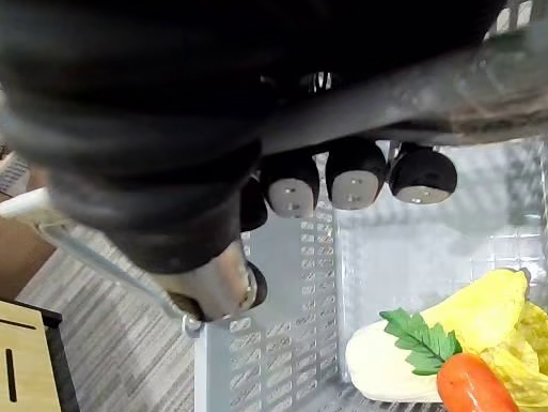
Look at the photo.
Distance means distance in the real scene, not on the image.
* **Distance (point (x=208, y=143), point (x=314, y=270)):** 278 millimeters.
* **depth reading for point (x=365, y=262):** 341 millimeters.
* **lens-to-point (x=208, y=143) distance:** 53 millimeters.
* **lens-to-point (x=403, y=198) distance:** 111 millimeters.
* **point (x=314, y=270) or point (x=233, y=240) in front:** Point (x=233, y=240).
